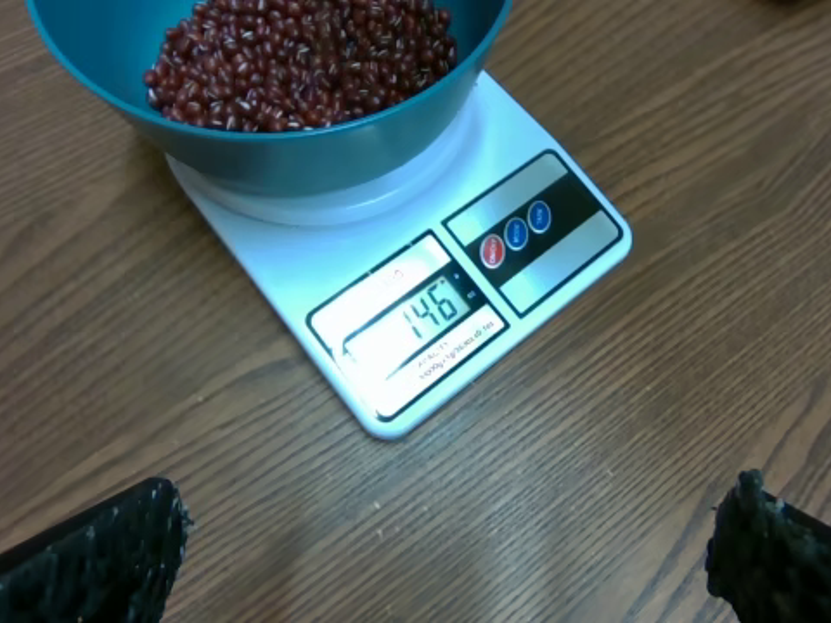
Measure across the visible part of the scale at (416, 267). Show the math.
Real size ~ 15.0 cm
Edges: (274, 306), (528, 114)
Apparent size = sqrt((528 - 274)**2 + (306 - 114)**2) = 318 px
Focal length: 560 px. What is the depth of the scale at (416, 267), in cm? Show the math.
Distance from the camera = focal length * real size / apparent size = 560 * 15.0 / 318 = 26.4 cm
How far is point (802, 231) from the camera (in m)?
0.287
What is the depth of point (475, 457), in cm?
23.6
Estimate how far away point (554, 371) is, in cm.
25.2
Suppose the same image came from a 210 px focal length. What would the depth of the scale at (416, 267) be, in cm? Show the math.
Distance from the camera = focal length * real size / apparent size = 210 * 15.0 / 318 = 9.9 cm
